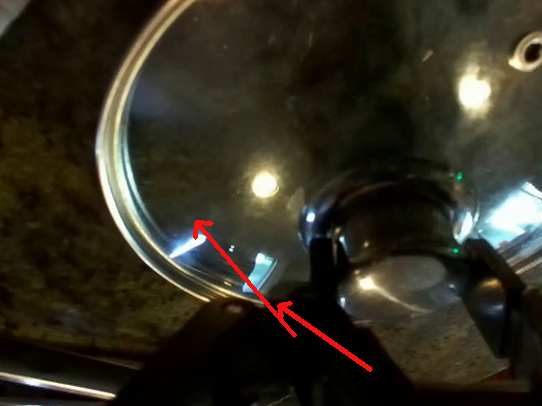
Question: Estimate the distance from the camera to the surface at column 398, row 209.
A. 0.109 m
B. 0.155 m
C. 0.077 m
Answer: B

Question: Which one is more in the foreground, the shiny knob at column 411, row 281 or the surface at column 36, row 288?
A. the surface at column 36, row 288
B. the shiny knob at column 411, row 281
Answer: B

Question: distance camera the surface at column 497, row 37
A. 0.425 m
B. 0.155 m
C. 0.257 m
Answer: B

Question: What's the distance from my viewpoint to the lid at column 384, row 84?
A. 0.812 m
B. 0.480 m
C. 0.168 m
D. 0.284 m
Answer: C

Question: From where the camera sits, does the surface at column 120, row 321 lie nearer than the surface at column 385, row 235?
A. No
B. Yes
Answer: A

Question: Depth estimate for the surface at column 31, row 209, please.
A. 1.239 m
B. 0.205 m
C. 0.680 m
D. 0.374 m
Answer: B

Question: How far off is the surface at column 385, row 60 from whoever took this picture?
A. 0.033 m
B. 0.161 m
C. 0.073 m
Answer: B

